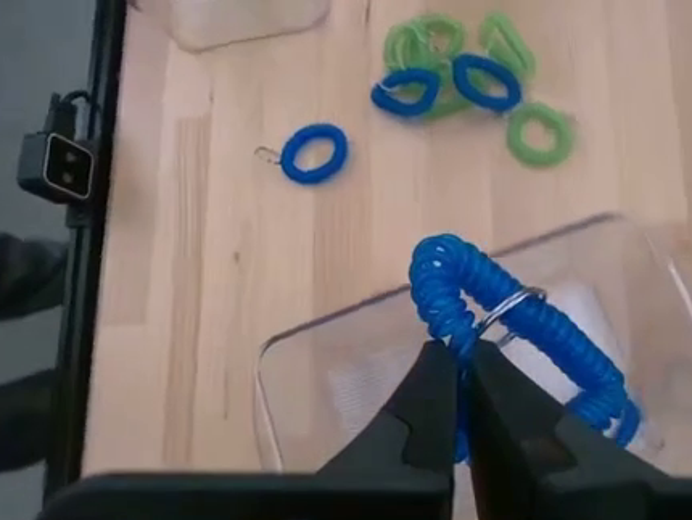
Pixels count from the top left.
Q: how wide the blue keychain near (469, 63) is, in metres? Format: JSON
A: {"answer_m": 0.056}
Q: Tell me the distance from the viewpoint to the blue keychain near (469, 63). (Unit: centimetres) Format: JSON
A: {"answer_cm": 40.3}
